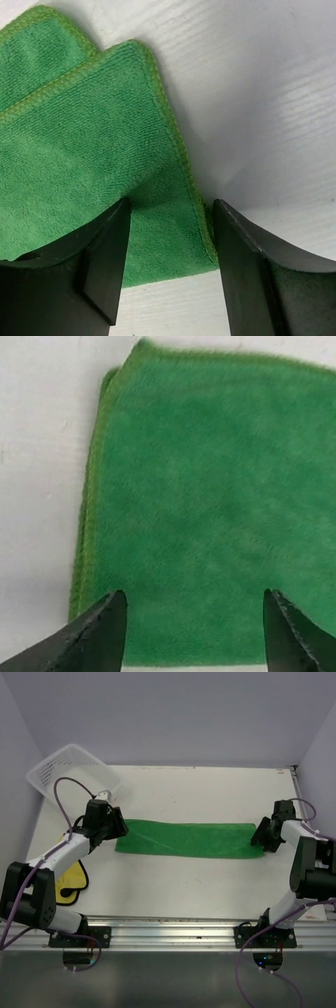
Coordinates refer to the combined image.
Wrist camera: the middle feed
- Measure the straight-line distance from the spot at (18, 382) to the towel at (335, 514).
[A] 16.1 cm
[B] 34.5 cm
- A
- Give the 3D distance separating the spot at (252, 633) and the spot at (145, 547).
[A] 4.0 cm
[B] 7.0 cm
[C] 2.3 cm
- B
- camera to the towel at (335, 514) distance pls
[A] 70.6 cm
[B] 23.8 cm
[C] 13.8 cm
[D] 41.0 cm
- B
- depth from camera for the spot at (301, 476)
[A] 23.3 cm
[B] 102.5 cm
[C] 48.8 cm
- A
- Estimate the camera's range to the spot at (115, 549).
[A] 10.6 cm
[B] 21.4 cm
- B
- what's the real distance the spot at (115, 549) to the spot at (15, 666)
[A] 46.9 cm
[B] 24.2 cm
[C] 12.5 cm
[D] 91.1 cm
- C
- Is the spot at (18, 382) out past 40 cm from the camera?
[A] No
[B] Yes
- A
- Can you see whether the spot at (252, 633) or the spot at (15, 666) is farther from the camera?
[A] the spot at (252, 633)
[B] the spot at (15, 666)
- A
